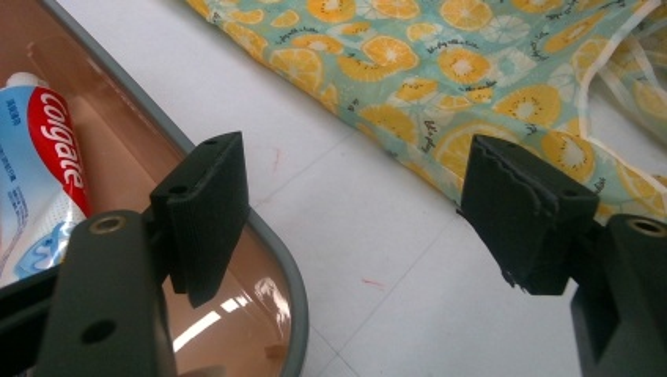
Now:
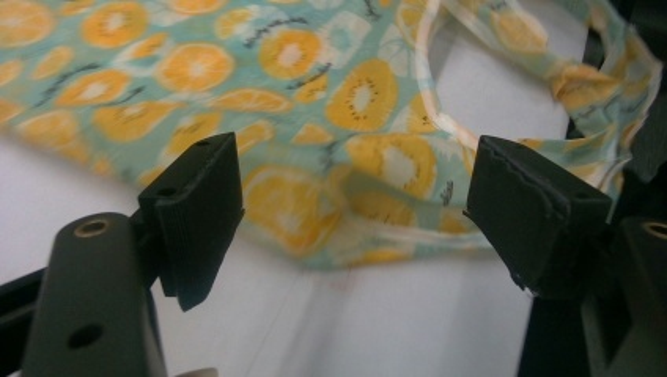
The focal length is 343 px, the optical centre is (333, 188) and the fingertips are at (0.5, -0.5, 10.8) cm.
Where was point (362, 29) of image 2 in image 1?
[528, 63]
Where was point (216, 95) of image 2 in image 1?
[415, 74]
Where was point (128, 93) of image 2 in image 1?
[346, 54]
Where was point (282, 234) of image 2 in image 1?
[461, 179]
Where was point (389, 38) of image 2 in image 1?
[561, 72]
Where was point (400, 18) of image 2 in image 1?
[575, 60]
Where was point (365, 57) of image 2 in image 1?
[533, 82]
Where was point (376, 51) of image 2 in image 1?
[546, 79]
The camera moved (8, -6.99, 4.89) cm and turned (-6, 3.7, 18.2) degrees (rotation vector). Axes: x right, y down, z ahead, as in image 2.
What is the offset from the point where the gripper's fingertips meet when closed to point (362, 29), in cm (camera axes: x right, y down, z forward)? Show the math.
Match in image 1: (528, 63)
Lens distortion: small
Without the rotation = (528, 63) rotated by (6, -3.7, -18.2) degrees = (455, -28)
Disparity in x = 455 - 362 = 93 px
Pixels from centre = 455 - 333 = 122 px
Depth = (focal length * move right - pixels from centre * move ahead) / disparity = (343 * 8 - 122 * 4.89) / 93 = (2744 - 596.58) / 93 = 2147.42 / 93 = 23.1 cm
Right of the camera = (x - centre x) * depth / focal length = (362 - 333) * 23.1 / 343 = 2.0 cm
Down from the camera = (y - centre y) * depth / focal length = (29 - 188) * 23.1 / 343 = -10.7 cm
Offset = (right, down, depth) - fingertips = (2.0, -10.7, 23.1) - (0.5, -0.5, 10.8) = (1.5, -10.2, 12.3) cm
Between the fingers? no
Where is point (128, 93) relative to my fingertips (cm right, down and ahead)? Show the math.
Match in image 1: (346, 54)
Lens distortion: small
Without the rotation = (346, 54) rotated by (6, -3.7, -18.2) degrees = (274, 17)
Disparity in x = 274 - 128 = 146 px
Pixels from centre = 274 - 333 = -59 px
Depth = (focal length * move right - pixels from centre * move ahead) / disparity = (343 * 8 - (-59) * 4.89) / 146 = (2744 - (-288.51)) / 146 = 3032.51 / 146 = 20.8 cm
Right of the camera ≈ -12.6 cm
Down from the camera ≈ -5.9 cm
Offset = (right, down, depth) - fingertips = (-12.6, -5.9, 20.8) - (0.5, -0.5, 10.8) = (-13.1, -5.4, 10.0) cm
Between the fingers? no
